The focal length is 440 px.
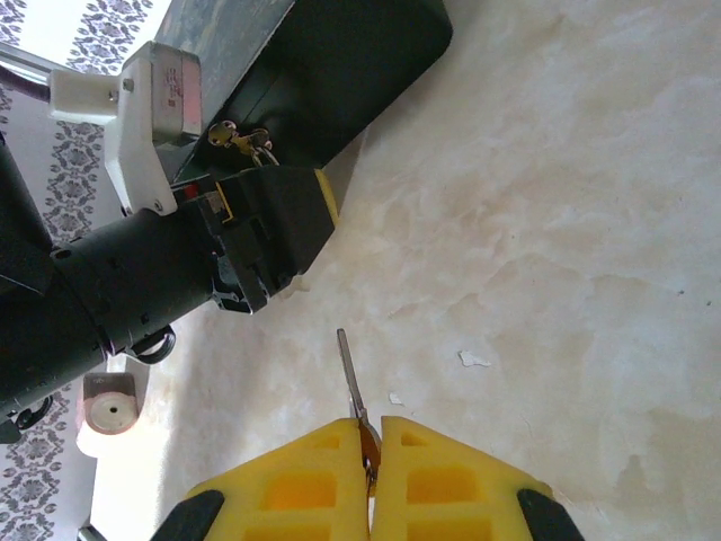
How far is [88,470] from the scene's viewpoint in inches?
27.52

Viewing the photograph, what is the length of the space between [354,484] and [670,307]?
0.451 ft

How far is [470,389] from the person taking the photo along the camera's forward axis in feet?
0.667

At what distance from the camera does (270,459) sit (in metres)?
0.073

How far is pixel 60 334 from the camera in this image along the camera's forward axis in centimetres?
17.3

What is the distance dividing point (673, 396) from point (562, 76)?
135 millimetres

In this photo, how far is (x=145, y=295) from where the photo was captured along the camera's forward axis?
19.7cm

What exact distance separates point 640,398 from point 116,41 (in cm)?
82.6

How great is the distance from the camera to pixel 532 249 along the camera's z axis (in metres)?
0.190

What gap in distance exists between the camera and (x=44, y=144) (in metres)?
0.736

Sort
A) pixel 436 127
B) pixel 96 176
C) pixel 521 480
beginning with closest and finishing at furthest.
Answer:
1. pixel 521 480
2. pixel 436 127
3. pixel 96 176

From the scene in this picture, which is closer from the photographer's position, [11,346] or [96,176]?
[11,346]

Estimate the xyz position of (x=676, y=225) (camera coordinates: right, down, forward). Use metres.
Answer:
(0.109, -0.017, 0.152)

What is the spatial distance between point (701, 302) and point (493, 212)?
0.089 metres

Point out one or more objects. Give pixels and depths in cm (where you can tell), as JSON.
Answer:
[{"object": "key", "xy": [349, 372]}, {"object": "table", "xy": [542, 225], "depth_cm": 18.8}]

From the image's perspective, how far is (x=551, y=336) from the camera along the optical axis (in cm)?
17.9

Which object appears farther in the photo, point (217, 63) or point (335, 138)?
point (335, 138)

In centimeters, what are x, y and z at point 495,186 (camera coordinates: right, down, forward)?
(6.3, -4.2, 20.8)
